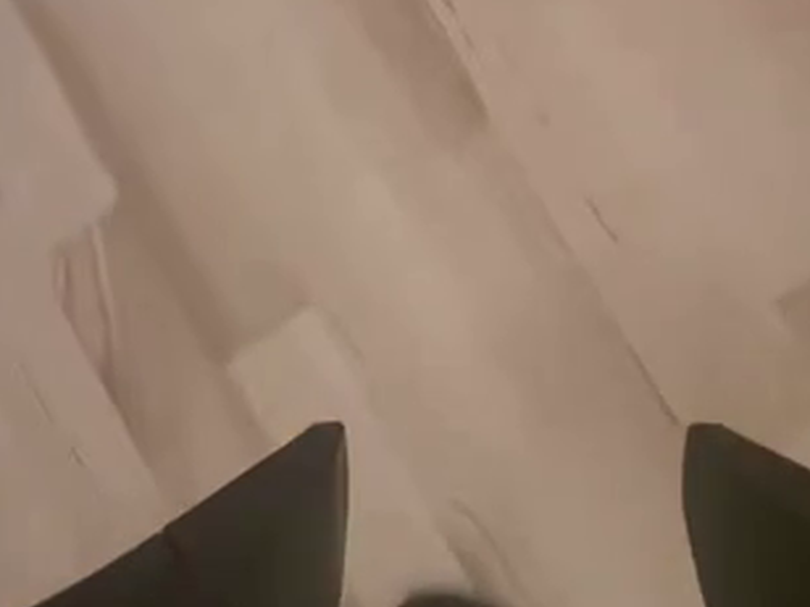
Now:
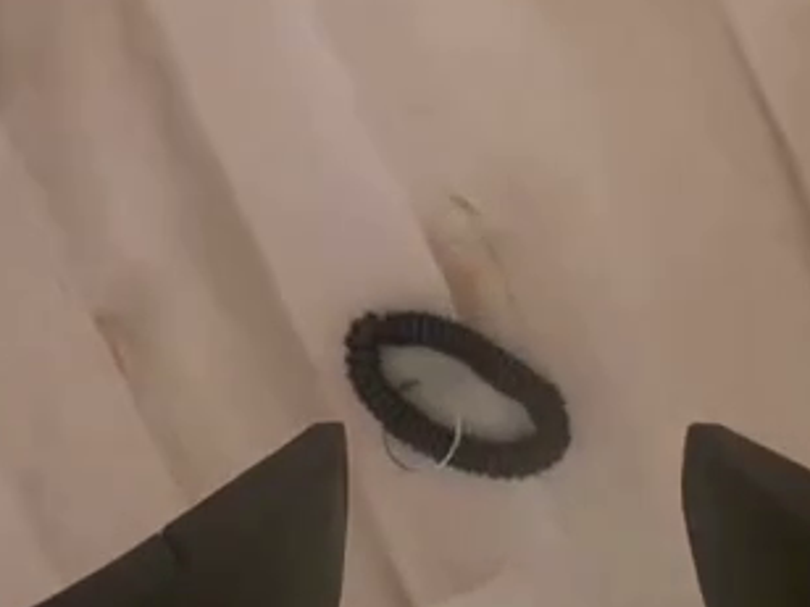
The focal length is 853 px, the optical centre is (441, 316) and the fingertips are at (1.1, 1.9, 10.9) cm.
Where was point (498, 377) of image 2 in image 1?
out of view
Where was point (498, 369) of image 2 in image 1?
out of view
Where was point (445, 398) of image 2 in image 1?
out of view
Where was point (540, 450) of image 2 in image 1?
out of view
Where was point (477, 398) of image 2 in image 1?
out of view
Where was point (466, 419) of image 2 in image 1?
out of view
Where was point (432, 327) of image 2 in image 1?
[456, 606]
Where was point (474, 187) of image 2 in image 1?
[475, 501]
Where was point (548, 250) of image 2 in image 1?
[534, 543]
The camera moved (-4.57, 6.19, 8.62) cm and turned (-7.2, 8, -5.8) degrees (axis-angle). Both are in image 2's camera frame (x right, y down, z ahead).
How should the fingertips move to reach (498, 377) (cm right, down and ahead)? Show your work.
Same point in image 1: out of view, so can't triangulate
Depth by eye ≈ 23.1 cm
Right of the camera = (x − centre x) × depth / focal length = (498 − 441) × 23.1 / 853 = 1.5 cm
Down from the camera = (y − centre y) × depth / focal length = (377 − 316) × 23.1 / 853 = 1.7 cm
Offset = (right, down, depth) − fingertips = (1.5, 1.7, 23.1) − (1.1, 1.9, 10.9) = (0.4, -0.2, 12.2) cm
Between the fingers? no
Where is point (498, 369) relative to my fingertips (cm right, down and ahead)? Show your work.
Same point in image 1: out of view, so can't triangulate
Depth by eye ≈ 23.1 cm
Right of the camera = (x − centre x) × depth / focal length = (498 − 441) × 23.1 / 853 = 1.5 cm
Down from the camera = (y − centre y) × depth / focal length = (369 − 316) × 23.1 / 853 = 1.4 cm
Offset = (right, down, depth) − fingertips = (1.5, 1.4, 23.1) − (1.1, 1.9, 10.9) = (0.4, -0.5, 12.2) cm
Between the fingers? no
